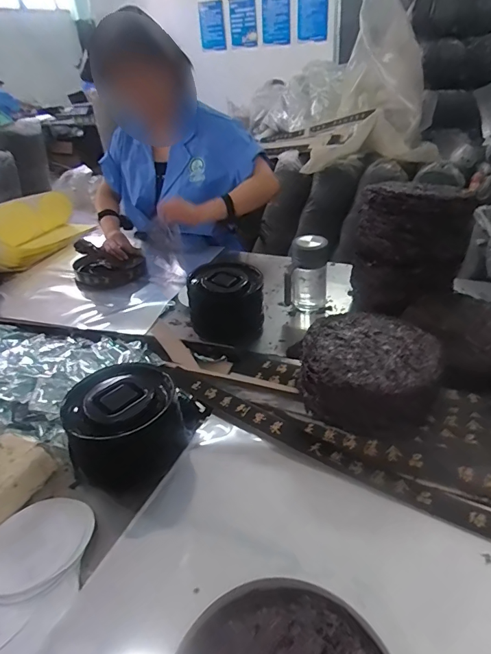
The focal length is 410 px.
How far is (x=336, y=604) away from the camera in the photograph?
0.408 meters

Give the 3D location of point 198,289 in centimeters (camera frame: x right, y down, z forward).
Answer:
(-10.1, -8.0, 87.7)

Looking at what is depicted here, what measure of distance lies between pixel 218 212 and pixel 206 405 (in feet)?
2.272

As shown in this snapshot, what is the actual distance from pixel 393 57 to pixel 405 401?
2.040 metres

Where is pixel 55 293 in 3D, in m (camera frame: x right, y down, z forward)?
(-0.553, -0.099, 1.189)

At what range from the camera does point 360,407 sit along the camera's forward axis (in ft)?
1.855

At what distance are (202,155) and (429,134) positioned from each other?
64.94 inches

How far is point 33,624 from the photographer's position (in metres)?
0.449

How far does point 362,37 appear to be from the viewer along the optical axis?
2.137 metres

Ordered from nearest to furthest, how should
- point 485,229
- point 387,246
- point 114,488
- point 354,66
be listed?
1. point 114,488
2. point 387,246
3. point 485,229
4. point 354,66

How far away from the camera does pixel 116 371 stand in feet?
2.086

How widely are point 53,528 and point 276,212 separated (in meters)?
1.764

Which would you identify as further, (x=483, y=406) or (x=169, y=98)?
(x=169, y=98)

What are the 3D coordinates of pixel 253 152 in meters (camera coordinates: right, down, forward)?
(0.024, -0.532, 1.241)

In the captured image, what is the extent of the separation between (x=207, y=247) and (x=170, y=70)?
560 mm

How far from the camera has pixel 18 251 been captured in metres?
1.346

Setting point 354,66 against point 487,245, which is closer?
point 487,245

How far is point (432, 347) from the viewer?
2.081 ft

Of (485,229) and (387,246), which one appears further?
(485,229)

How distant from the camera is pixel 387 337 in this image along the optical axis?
660 mm

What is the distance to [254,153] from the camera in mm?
1246

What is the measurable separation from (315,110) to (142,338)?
6.205 ft

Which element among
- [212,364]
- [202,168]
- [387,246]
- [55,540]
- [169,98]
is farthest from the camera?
[169,98]
